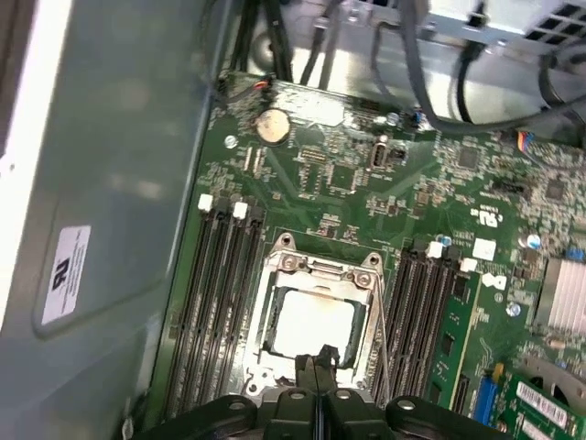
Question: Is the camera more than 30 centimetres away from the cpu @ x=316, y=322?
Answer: no

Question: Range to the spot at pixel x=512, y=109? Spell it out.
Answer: twenty-four centimetres

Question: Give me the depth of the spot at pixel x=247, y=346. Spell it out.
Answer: twenty-three centimetres

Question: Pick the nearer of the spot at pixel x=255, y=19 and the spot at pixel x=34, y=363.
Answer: the spot at pixel x=34, y=363

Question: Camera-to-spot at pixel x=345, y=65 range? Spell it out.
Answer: twenty-four centimetres

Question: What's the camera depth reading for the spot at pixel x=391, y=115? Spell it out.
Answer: twenty-two centimetres

